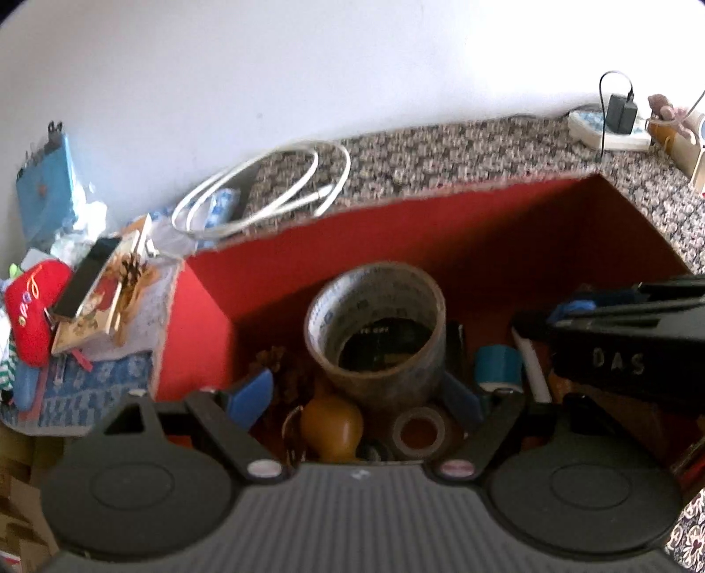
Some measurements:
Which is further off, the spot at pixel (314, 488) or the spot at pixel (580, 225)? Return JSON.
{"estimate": "spot at pixel (580, 225)"}

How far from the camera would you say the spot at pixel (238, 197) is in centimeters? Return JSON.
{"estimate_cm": 48.4}

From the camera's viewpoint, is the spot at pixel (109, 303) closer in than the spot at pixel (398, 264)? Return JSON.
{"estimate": false}

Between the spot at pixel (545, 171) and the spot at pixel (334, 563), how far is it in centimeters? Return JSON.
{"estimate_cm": 48.1}

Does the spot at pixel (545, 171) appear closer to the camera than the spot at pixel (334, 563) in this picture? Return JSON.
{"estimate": false}

